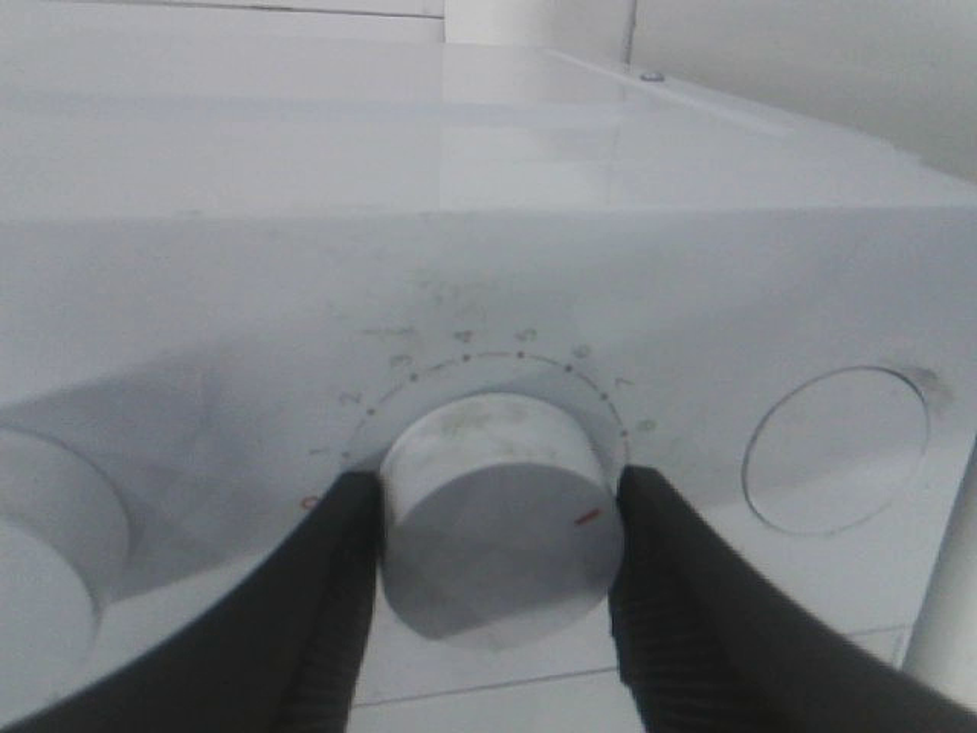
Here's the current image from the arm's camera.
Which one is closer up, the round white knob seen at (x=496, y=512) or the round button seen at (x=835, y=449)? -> Looking at the round white knob seen at (x=496, y=512) and the round button seen at (x=835, y=449), the camera sits closer to the round white knob.
